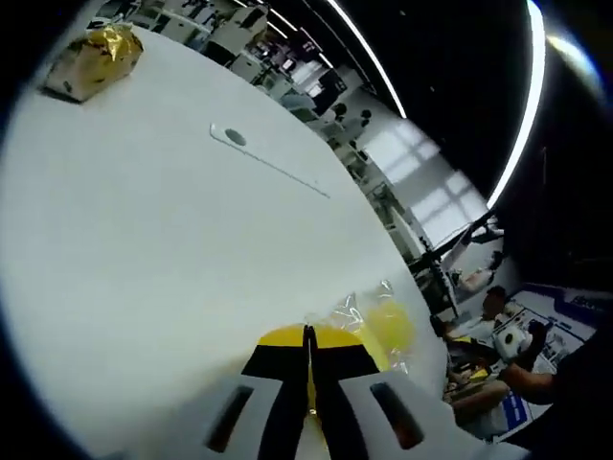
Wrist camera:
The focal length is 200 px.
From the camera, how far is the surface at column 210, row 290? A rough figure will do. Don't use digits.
One hundred twenty-four millimetres.
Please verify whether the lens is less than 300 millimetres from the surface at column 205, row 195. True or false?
True.
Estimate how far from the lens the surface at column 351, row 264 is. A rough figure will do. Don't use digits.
Three hundred twenty-five millimetres.
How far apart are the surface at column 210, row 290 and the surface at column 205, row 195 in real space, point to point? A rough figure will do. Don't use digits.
Ninety-two millimetres.
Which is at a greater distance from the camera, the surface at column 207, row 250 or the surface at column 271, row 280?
The surface at column 271, row 280.
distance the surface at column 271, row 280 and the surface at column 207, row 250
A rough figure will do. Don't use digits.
Sixty-four millimetres.
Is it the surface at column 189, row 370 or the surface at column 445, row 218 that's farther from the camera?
The surface at column 445, row 218.
